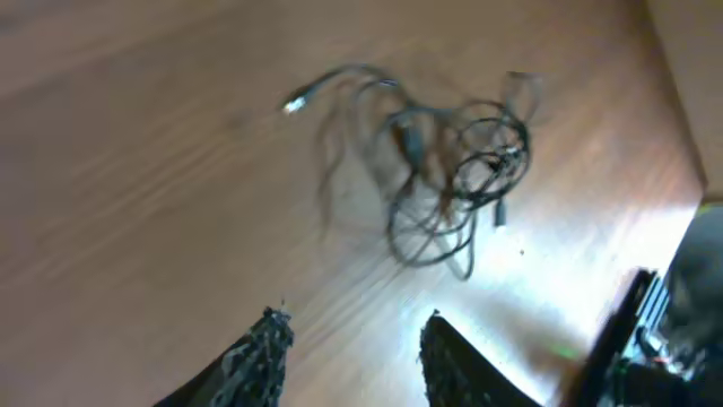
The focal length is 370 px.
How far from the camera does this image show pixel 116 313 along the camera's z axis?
0.777ft

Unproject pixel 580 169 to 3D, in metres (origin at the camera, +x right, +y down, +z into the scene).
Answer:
(0.311, -0.050, 0.520)

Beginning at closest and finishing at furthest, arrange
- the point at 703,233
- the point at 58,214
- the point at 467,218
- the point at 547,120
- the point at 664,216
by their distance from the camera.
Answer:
1. the point at 58,214
2. the point at 467,218
3. the point at 547,120
4. the point at 664,216
5. the point at 703,233

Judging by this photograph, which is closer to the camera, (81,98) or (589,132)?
(81,98)

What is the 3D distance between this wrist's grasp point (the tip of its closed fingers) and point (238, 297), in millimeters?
206

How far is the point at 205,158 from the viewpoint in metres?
0.270

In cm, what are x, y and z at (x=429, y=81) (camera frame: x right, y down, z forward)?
(7.1, -12.9, 38.7)

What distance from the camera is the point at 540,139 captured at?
47.7cm

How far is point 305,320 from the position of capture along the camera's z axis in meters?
0.301

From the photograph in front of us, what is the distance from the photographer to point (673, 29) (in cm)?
66.5

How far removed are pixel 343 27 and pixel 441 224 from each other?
214 mm

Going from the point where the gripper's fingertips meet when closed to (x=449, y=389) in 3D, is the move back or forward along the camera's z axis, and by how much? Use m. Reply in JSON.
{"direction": "back", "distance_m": 0.018}

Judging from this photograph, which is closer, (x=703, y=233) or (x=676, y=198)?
(x=676, y=198)

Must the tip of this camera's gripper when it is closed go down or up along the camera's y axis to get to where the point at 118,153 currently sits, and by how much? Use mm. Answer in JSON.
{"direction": "up", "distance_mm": 68}

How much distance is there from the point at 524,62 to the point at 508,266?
261mm

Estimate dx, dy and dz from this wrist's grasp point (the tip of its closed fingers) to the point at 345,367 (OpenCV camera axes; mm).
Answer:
(-14, 108, 221)

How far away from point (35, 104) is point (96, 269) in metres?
0.108

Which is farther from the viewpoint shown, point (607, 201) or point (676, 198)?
point (676, 198)

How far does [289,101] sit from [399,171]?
12.3 centimetres

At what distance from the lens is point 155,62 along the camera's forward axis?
0.257 m

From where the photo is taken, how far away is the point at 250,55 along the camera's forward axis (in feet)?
0.959

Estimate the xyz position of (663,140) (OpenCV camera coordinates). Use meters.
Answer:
(0.553, -0.116, 0.665)

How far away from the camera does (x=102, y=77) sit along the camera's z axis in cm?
24.1

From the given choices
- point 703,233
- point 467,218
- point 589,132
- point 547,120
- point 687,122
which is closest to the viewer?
point 467,218

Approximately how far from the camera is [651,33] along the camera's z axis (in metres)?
0.669

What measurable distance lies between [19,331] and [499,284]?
1.363ft

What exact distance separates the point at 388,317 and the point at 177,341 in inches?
6.94
